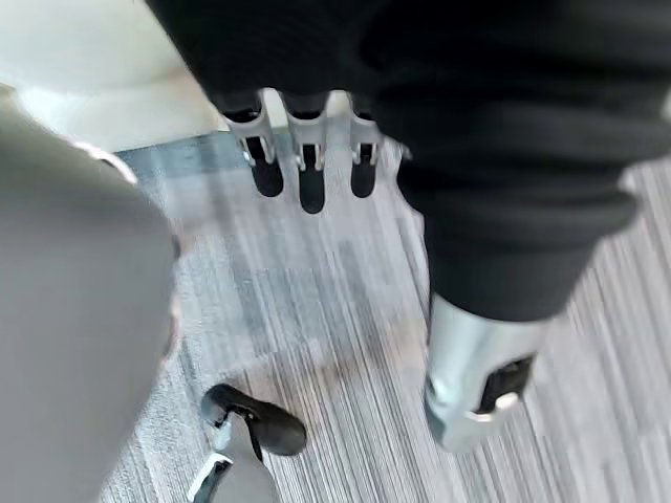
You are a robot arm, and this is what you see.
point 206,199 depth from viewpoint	561 mm
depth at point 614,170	83 mm
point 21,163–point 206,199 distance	499 mm
